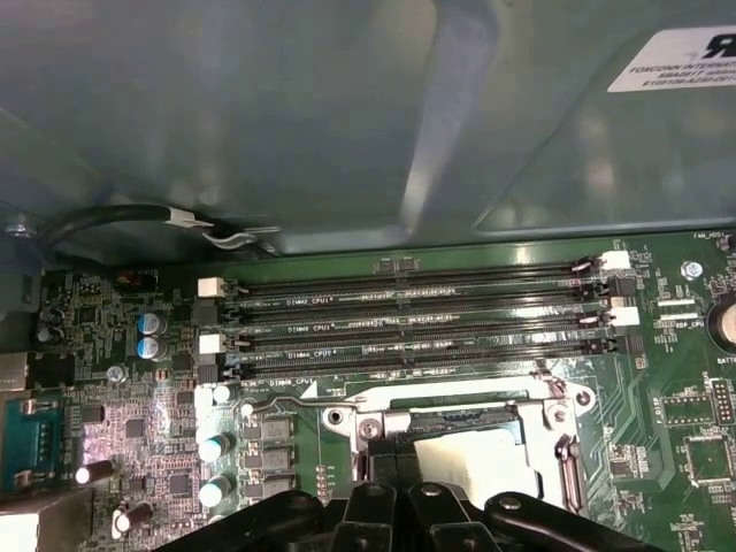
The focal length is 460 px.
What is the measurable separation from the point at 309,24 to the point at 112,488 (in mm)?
172

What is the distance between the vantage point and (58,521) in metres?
0.146

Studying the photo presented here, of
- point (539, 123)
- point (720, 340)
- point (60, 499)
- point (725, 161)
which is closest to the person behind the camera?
point (539, 123)

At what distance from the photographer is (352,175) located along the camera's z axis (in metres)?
0.120

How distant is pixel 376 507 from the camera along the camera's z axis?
10.2 centimetres

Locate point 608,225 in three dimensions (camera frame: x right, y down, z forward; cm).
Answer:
(9.5, -2.1, 17.8)

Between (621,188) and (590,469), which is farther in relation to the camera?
(590,469)

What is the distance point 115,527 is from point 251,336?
78 millimetres

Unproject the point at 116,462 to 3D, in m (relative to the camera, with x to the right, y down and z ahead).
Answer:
(-0.092, 0.067, 0.167)

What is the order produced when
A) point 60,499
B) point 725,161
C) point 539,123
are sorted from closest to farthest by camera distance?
point 539,123 → point 725,161 → point 60,499

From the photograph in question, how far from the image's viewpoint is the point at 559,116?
9.3 centimetres

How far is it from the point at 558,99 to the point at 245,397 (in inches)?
5.59

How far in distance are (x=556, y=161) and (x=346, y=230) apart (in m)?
0.078

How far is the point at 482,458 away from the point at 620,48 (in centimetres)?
13.3

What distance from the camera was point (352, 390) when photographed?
172 millimetres

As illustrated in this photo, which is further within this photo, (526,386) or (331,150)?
(526,386)

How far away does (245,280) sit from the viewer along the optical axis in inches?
7.01

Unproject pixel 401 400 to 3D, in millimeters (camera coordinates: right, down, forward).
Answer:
(14, 45, 171)

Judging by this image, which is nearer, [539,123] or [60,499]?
[539,123]

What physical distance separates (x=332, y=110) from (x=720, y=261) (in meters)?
0.180

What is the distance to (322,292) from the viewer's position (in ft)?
0.582

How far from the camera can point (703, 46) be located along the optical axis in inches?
2.88

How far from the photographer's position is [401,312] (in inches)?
6.94
